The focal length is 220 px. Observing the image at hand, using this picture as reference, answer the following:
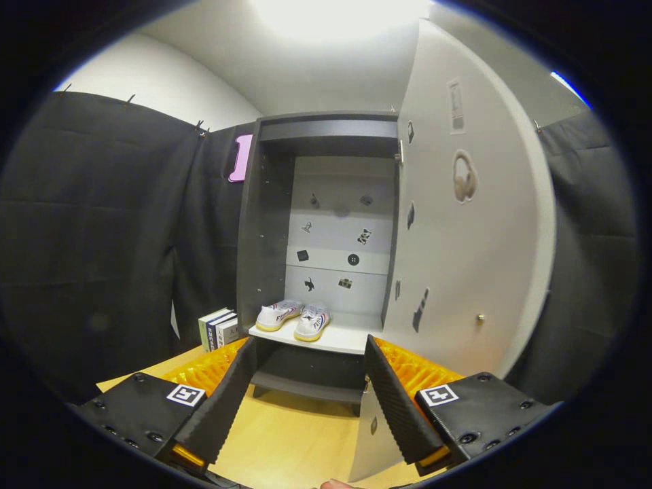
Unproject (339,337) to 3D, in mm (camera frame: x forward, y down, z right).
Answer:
(527, 273, 38)

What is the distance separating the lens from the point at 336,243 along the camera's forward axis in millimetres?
738

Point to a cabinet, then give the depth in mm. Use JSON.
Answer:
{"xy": [263, 224], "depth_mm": 575}

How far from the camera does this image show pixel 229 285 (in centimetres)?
97.6

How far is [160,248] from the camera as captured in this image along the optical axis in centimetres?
87.0

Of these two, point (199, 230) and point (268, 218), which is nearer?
point (268, 218)

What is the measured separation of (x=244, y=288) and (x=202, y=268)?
0.640 m

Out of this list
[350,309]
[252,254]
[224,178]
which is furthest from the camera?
[224,178]

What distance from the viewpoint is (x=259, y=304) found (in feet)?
1.843

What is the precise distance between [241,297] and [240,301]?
12 mm

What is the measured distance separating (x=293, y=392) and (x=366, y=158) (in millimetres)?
866

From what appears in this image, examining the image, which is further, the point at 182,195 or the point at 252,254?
the point at 182,195

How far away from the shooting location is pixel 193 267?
3.198ft

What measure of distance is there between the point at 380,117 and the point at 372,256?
48.0 cm

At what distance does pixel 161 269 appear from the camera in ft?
2.875

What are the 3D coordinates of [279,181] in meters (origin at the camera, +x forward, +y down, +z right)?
(0.660, -0.226, -0.143)

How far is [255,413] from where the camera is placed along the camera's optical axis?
1.436 ft

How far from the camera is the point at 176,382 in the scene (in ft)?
0.228
